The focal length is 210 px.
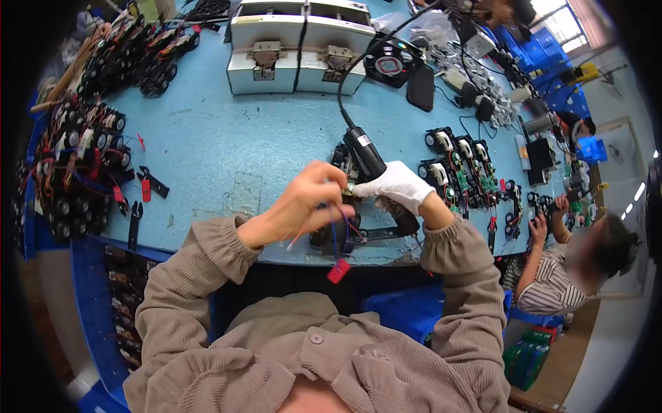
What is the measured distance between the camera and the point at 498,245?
514 millimetres

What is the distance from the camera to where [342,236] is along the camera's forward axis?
0.34 metres

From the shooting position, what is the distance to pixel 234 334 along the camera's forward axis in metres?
0.22

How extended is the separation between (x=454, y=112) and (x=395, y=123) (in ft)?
0.77

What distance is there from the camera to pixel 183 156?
298 millimetres

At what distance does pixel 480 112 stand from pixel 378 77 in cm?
38.8

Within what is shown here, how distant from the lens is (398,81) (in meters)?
0.44

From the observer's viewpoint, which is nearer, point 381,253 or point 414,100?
point 381,253

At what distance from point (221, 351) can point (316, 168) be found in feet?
0.81

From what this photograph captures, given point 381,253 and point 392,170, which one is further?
point 381,253

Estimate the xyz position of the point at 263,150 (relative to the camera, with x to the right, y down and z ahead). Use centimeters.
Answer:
(-13.2, -10.5, 34.8)

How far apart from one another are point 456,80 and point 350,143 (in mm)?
469

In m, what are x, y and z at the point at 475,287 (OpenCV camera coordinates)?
(0.203, 0.115, 0.252)

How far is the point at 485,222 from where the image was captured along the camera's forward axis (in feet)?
1.60

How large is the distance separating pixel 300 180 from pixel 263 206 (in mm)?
113

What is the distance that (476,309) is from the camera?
0.770ft

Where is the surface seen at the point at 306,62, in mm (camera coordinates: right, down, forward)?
(-58, -264, 307)

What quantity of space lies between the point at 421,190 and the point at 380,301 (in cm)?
56.1

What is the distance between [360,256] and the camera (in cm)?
37.8

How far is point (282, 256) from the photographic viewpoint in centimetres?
33.8

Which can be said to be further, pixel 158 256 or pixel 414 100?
pixel 414 100
